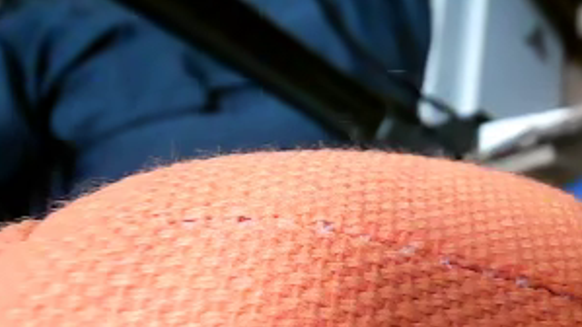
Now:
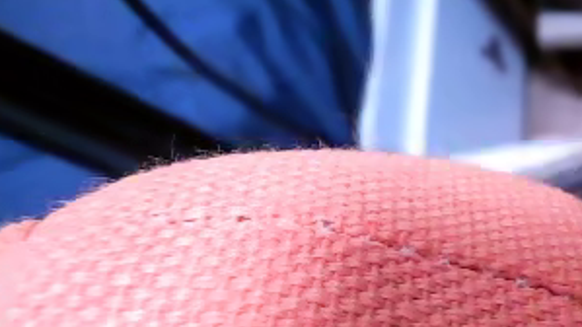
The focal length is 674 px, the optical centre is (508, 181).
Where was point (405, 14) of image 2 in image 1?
[460, 5]
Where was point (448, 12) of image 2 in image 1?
[497, 4]
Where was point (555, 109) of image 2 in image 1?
out of view
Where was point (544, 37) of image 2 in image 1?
out of view
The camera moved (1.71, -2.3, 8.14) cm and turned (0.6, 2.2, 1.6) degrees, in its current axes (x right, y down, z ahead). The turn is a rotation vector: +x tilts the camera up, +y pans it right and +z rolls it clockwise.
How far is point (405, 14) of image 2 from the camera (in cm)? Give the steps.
In image 1: (460, 5)
Lens distortion: small
Without the rotation = (460, 5) rotated by (-0.6, -2.2, -1.6) degrees = (429, 14)
Shift in x = 429 - 405 = 24 px
Pixels from centre = 429 - 508 = -79 px
Depth = (focal length * move right - pixels from centre * move ahead) / shift = (674 * 1.71 - (-79) * 8.14) / 24 = (1152.54 - (-643.06)) / 24 = 1795.6 / 24 = 74.8 cm
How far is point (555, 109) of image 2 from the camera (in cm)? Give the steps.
In image 1: out of view, so can't triangulate
Depth ≈ 98.6 cm
